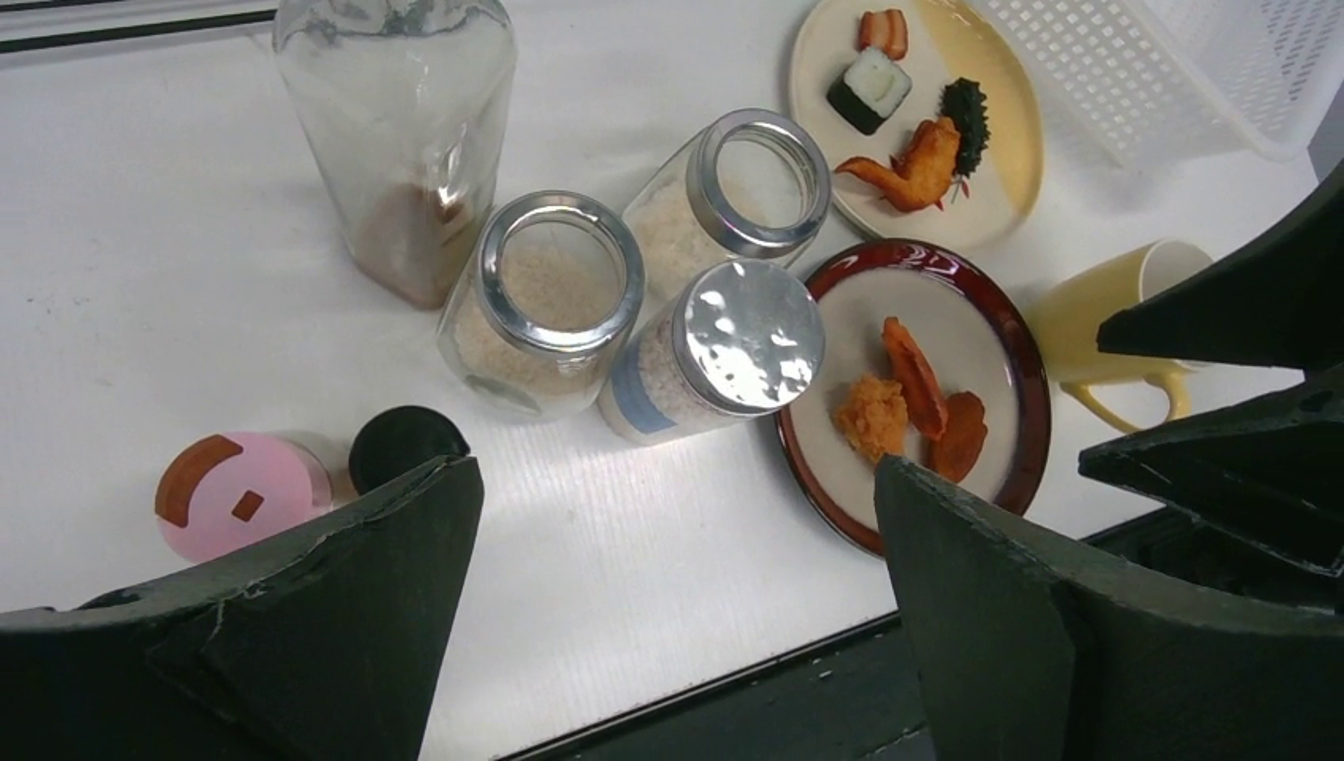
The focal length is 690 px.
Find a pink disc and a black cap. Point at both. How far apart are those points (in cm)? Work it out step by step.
Pink disc: at (238, 497), depth ≈ 22.8 cm
Black cap: at (406, 443), depth ≈ 25.0 cm
Offset in the image plane ≈ 5.1 cm
Depth offset = 25.0 − 22.8 = 2.2 cm
Total distance = √(offset in the image plane² + depth offset²) = √(5.1² + 2.2²) = 5.6 cm
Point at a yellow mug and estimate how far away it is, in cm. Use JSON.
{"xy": [1078, 324], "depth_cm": 42.7}
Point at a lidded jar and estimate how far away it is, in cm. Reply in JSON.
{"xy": [720, 349], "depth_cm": 24.5}
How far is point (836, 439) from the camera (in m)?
0.413
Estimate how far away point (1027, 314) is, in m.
0.478
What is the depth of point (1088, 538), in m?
0.472
